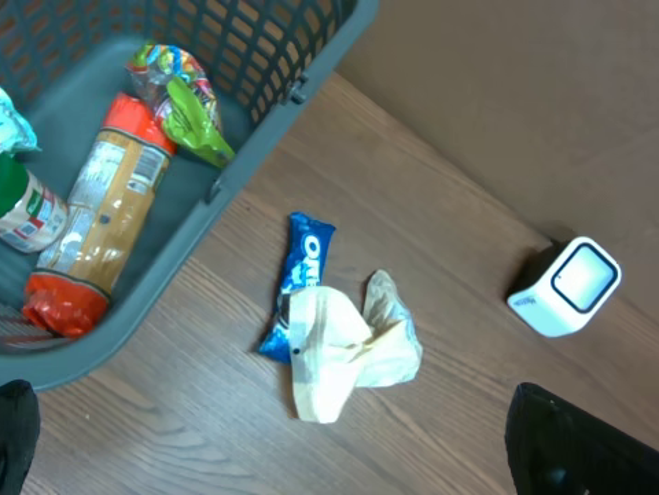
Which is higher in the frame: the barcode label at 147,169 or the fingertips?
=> The barcode label at 147,169.
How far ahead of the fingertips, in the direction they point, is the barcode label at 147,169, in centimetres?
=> About 42.2 cm.
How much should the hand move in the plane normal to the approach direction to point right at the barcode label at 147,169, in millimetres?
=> Left by 135 mm, down by 71 mm.
